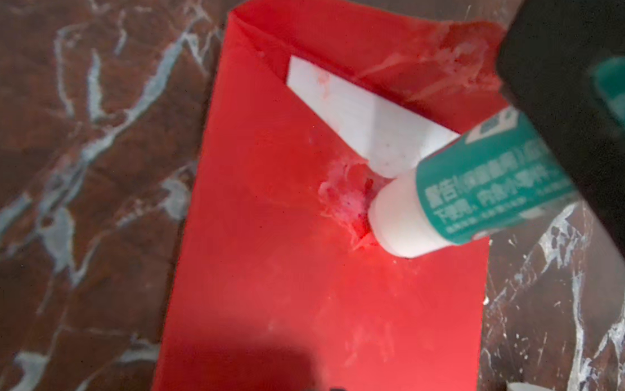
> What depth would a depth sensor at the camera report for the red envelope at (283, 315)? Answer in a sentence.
The red envelope at (283, 315) sits about 9.6 cm away.
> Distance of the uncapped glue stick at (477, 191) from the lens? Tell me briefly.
Maybe 8.1 cm.
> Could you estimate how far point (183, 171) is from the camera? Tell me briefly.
About 8.6 cm.
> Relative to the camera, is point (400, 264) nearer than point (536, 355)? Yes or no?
yes
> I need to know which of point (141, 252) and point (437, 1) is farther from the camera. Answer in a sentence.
Point (437, 1) sits farther back.
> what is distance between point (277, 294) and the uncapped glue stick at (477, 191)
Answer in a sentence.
It comes to 5.2 cm.
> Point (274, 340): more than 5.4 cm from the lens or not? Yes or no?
yes
